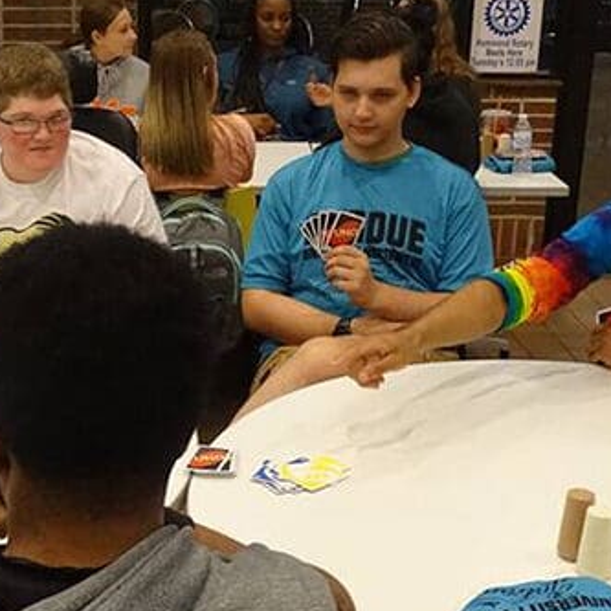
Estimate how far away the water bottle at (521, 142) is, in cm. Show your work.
Opposite edges: (521, 112), (521, 172)
Real size ~ 22.4 cm
Size in pixels = 172 - 112 = 60 px
Focal length ~ 1210 px
Depth = focal length * real size / size in pixels = 1210 * 22.4 / 60 = 451.7 cm
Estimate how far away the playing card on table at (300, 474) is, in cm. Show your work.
Opposite edges: (251, 477), (349, 472)
Real size ~ 15.4 cm
Size in pixels = sqrt((349 - 251)**2 + (477 - 472)**2) = 98 px
Depth = focal length * real size / size in pixels = 1210 * 15.4 / 98 = 190.1 cm
